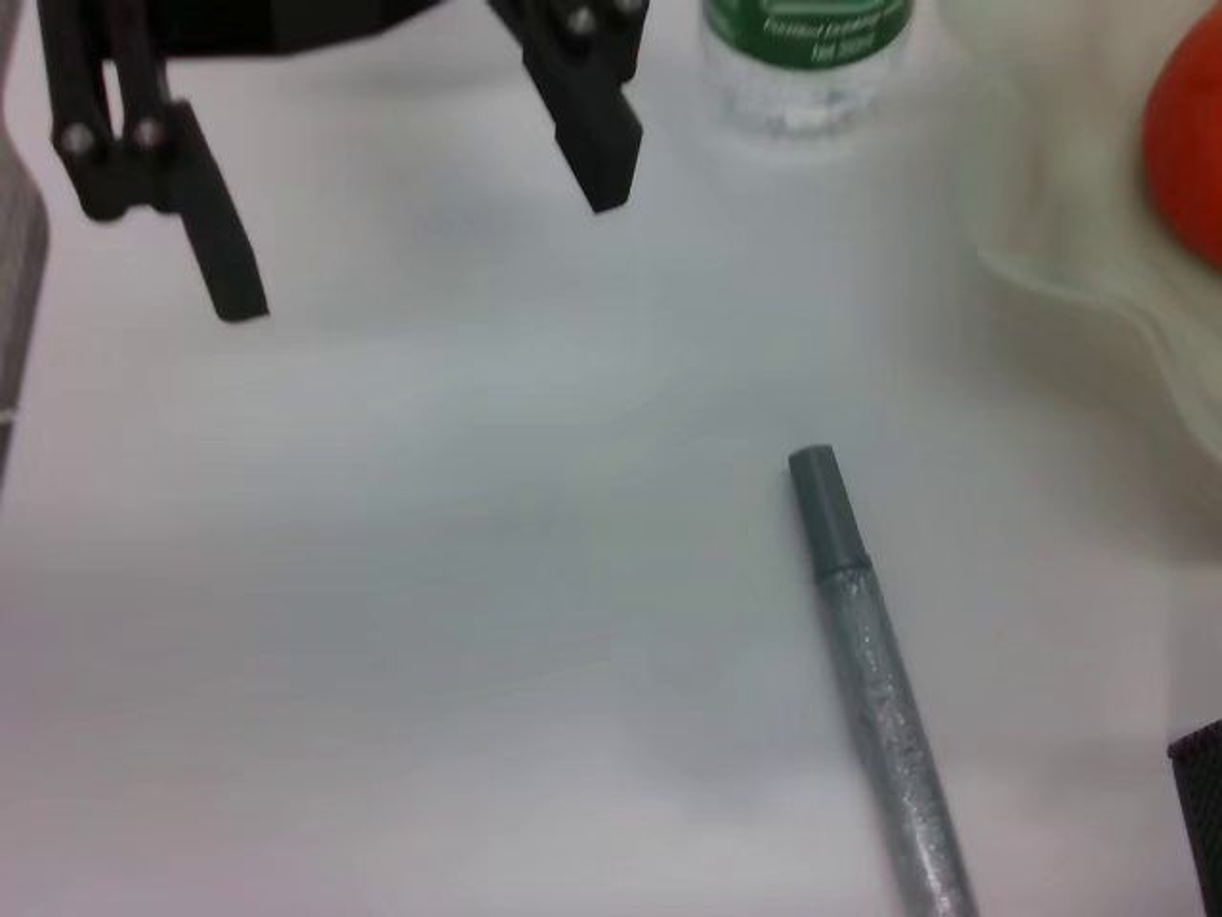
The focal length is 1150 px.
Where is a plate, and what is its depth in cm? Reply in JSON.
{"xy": [1089, 287], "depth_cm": 30.9}
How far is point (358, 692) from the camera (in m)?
0.274
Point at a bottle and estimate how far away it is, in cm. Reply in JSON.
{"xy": [812, 58], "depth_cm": 30.8}
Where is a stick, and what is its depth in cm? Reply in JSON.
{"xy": [879, 690], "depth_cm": 25.7}
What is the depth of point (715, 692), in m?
0.270
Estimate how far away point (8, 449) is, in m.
0.306
